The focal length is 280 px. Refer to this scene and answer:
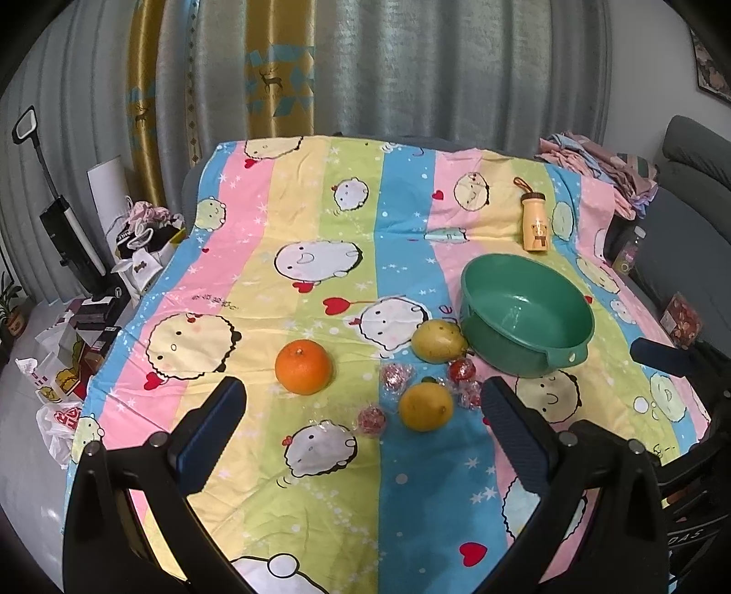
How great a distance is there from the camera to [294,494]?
0.20m

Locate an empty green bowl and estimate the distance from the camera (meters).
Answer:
[526,315], 0.405 meters

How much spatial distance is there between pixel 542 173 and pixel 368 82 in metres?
0.65

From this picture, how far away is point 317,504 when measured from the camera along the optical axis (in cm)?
20.2

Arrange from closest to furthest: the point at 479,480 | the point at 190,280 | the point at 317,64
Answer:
the point at 479,480, the point at 190,280, the point at 317,64

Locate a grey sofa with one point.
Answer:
(695,182)

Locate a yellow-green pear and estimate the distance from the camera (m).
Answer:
(437,341), 0.315 m

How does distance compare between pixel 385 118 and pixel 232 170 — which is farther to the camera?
pixel 385 118

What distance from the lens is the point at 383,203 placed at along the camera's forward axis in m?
0.60

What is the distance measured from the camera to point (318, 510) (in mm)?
198

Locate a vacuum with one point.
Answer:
(69,228)

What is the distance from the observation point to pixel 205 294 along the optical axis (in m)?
0.42

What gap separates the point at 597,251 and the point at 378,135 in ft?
2.77

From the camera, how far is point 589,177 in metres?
0.56

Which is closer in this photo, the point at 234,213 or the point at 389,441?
the point at 389,441

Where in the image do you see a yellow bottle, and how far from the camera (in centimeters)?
[536,220], 54.4 centimeters

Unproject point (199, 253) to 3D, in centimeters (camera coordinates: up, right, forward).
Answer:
(9.6, -35.6, 51.6)

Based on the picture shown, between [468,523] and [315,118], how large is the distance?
3.704ft

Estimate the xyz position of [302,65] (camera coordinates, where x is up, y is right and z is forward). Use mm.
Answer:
(815, -225, 708)

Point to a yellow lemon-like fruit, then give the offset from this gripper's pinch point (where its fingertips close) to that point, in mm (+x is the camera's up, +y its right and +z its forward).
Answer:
[426,405], offset (-67, 57, 118)

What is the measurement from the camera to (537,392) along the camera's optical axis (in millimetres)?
297

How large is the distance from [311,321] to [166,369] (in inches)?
8.84

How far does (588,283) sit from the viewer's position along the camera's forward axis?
1.646ft
